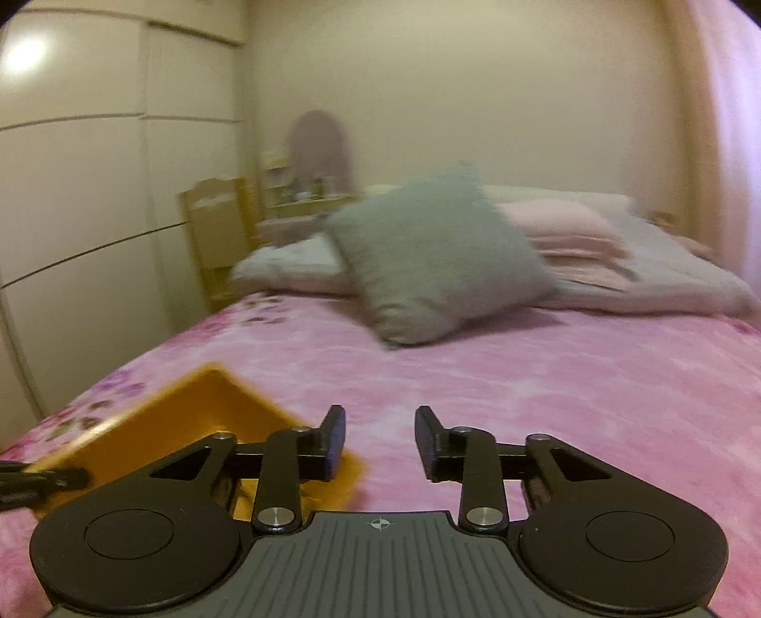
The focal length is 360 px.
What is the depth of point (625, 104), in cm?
133.6
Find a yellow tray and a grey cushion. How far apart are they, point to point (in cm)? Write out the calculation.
Yellow tray: pixel (209, 400), depth ~ 36.5 cm
Grey cushion: pixel (432, 256), depth ~ 67.9 cm
Gap in the image plane ~ 36.8 cm
Depth gap = 67.9 - 36.5 = 31.4 cm
Straight-line distance = sqrt(gap in the image plane**2 + depth gap**2) = sqrt(36.8**2 + 31.4**2) = 48.4 cm
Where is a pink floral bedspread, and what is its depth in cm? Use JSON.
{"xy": [661, 398], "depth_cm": 42.6}
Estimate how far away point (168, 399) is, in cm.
31.1
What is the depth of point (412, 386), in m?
0.545
